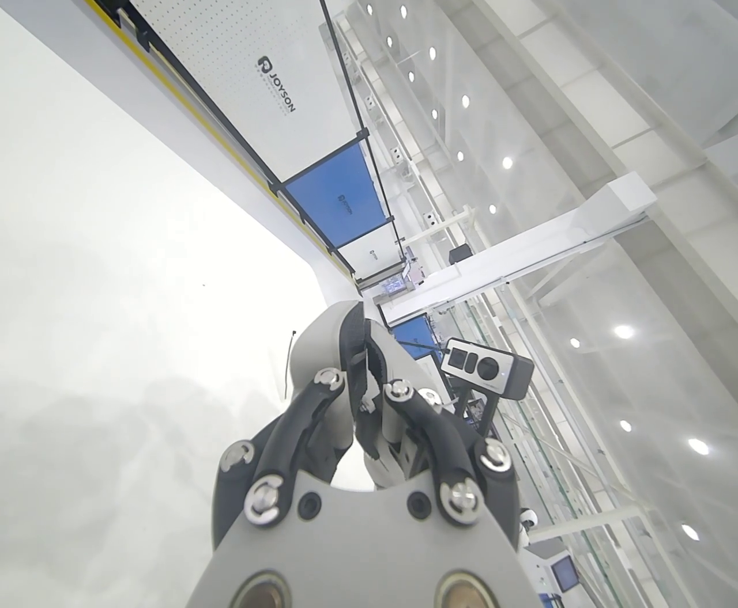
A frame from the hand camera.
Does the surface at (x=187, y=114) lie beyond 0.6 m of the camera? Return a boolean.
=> True
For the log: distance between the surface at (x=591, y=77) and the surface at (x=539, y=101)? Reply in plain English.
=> I get 0.61 m.
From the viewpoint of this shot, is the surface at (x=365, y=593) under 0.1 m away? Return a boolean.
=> True
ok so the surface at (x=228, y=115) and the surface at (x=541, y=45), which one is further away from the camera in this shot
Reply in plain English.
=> The surface at (x=541, y=45) is the more distant one.
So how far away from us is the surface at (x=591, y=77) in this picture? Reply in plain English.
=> 2.42 m.
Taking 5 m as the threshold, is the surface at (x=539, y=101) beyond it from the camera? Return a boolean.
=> False
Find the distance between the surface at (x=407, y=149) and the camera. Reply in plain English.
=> 4.99 m, roughly.
